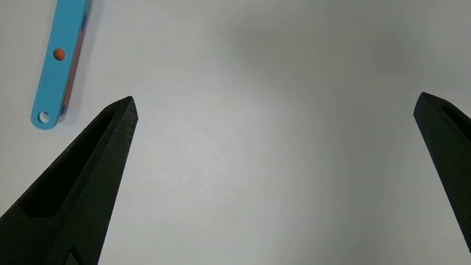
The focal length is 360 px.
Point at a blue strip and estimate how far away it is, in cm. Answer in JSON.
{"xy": [70, 8], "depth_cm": 26.7}
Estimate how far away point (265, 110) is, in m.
0.289
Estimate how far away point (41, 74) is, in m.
0.275
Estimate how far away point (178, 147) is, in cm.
29.5
